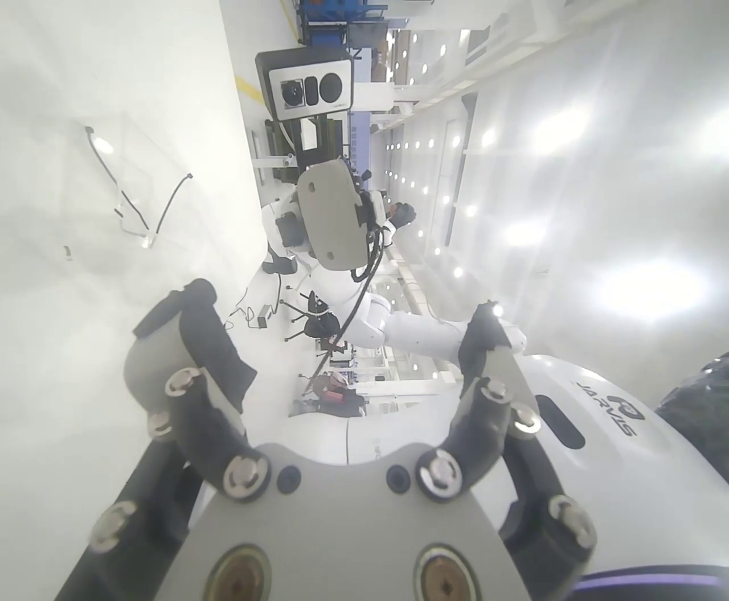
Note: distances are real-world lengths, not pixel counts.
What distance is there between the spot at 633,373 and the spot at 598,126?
3.02 m
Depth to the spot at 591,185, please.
3.26 m
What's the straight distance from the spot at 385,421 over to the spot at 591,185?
4.50 m
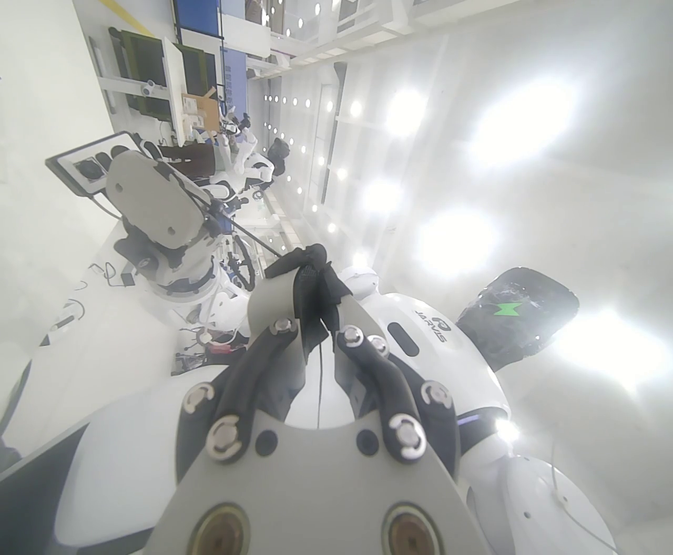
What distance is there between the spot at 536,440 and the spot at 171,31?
7.75 m
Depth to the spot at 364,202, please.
5.26 m
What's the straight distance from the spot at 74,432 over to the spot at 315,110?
7.18 m
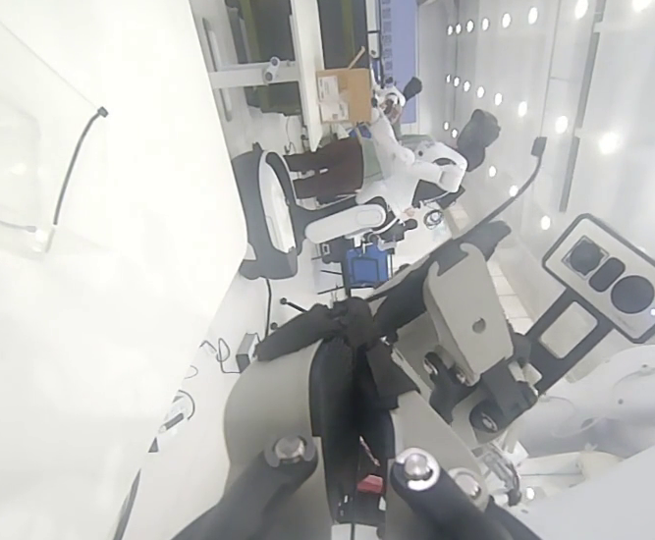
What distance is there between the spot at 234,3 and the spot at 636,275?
3.11 m
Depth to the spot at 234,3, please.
2.89 m
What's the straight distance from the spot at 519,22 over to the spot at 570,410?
7.15 m
